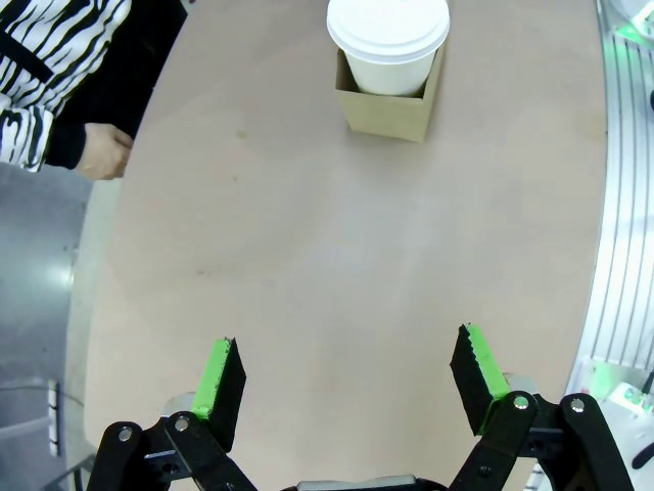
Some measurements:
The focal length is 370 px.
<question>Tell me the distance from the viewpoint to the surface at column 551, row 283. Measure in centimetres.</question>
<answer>34.0 cm</answer>
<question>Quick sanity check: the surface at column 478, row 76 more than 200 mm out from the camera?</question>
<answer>yes</answer>
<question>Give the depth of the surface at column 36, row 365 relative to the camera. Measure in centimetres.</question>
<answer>167.9 cm</answer>
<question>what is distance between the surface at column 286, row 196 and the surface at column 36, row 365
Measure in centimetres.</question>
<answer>226.7 cm</answer>
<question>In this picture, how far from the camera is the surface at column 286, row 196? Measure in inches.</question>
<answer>16.1 in</answer>
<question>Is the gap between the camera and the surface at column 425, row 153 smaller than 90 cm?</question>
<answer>yes</answer>
